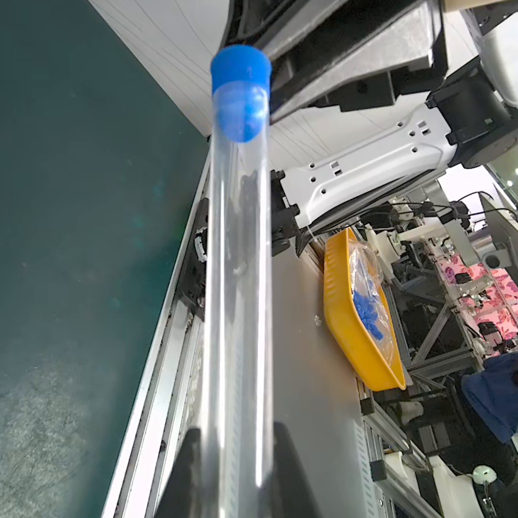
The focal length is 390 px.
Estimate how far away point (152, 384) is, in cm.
38.7
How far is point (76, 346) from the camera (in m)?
0.34
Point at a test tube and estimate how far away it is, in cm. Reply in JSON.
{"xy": [238, 442], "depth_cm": 8.2}
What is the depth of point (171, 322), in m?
0.45
